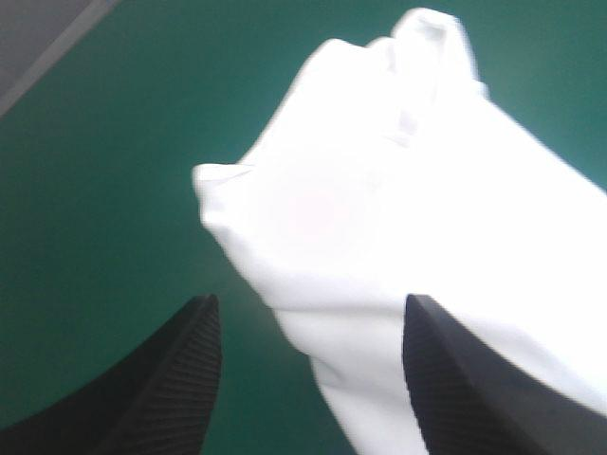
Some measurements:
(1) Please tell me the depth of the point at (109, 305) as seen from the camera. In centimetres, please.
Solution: 33.4
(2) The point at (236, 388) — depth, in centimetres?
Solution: 26.9
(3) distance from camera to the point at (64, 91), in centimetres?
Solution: 46.5
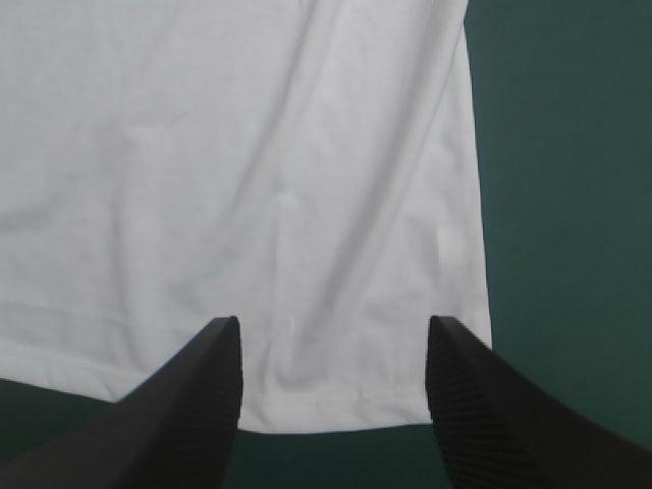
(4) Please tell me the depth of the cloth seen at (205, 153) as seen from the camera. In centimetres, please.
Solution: 28.2
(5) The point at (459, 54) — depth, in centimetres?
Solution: 26.9
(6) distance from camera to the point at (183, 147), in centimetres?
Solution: 28.2
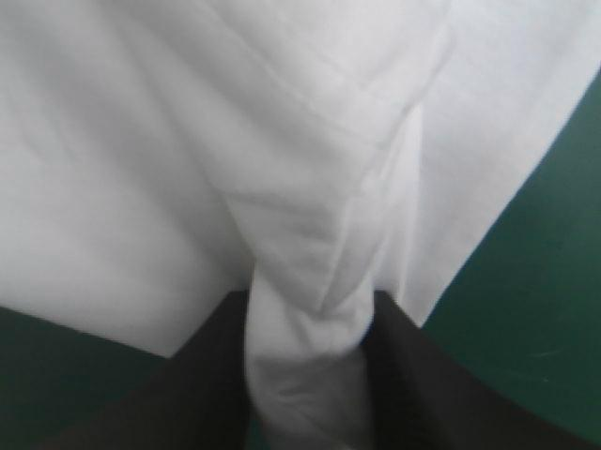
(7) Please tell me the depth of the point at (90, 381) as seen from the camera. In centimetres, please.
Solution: 13.6
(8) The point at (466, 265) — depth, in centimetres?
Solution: 11.7
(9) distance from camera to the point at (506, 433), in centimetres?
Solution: 6.2
